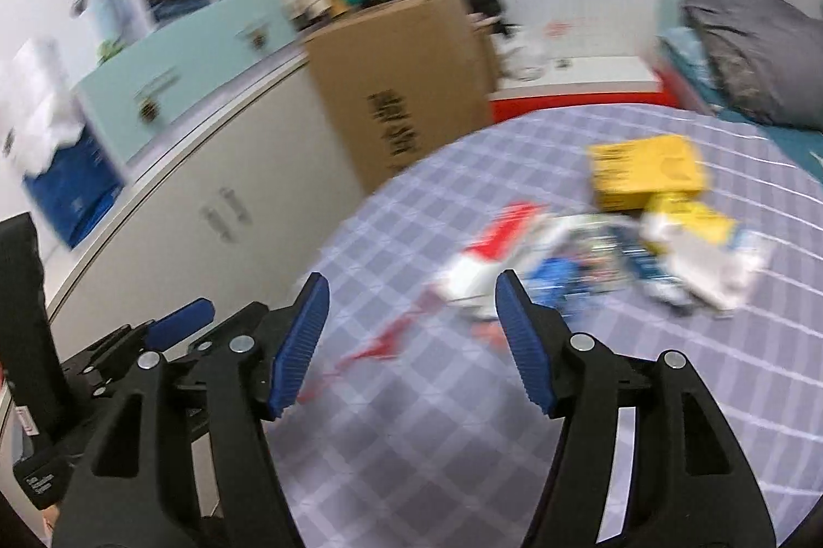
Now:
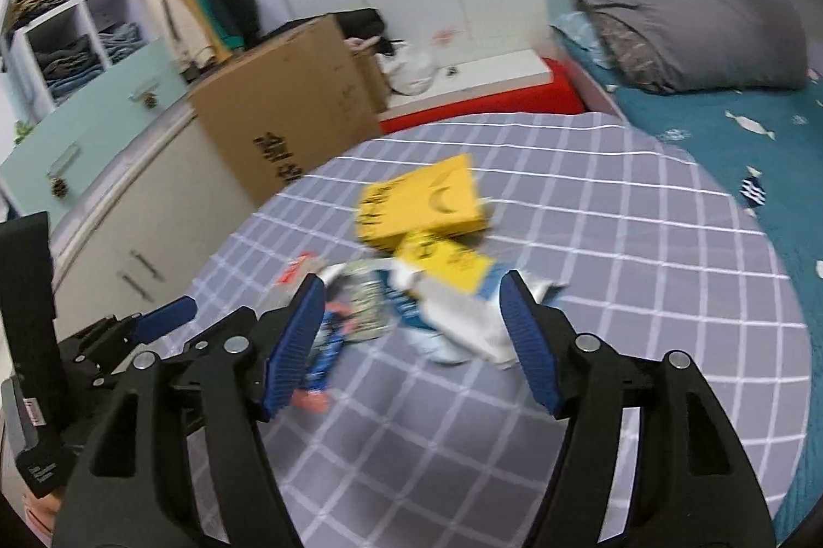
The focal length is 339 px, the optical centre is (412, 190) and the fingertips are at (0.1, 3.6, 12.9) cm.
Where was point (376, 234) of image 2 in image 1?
[624, 189]
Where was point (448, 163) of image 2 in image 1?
[665, 139]
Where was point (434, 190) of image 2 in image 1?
[664, 159]
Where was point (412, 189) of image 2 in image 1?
[646, 154]
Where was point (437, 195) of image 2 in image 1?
[669, 163]
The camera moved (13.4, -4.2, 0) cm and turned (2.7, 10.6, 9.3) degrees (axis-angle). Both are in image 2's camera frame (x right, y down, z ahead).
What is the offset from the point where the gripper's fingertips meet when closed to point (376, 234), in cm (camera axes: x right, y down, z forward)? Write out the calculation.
Same point in image 1: (624, 189)
Lens distortion: too large to triangulate
Depth by eye ≈ 23.7 cm
Right of the camera = (x − centre x) × depth ÷ focal length = (376 − 412) × 23.7 ÷ 339 = -2.5 cm
Down from the camera = (y − centre y) × depth ÷ focal length = (234 − 190) × 23.7 ÷ 339 = 3.1 cm
Offset = (right, down, depth) − fingertips = (-2.5, 3.1, 23.7) − (0.1, 3.6, 12.9) = (-2.6, -0.5, 10.8) cm
Between the fingers? no
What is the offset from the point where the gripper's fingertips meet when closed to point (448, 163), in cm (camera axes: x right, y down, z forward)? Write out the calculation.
Same point in image 1: (665, 139)
Lens distortion: too large to triangulate
Depth by eye ≈ 25.8 cm
Right of the camera = (x − centre x) × depth ÷ focal length = (448 − 412) × 25.8 ÷ 339 = 2.7 cm
Down from the camera = (y − centre y) × depth ÷ focal length = (163 − 190) × 25.8 ÷ 339 = -2.1 cm
Offset = (right, down, depth) − fingertips = (2.7, -2.1, 25.8) − (0.1, 3.6, 12.9) = (2.6, -5.7, 12.9) cm
Between the fingers? no
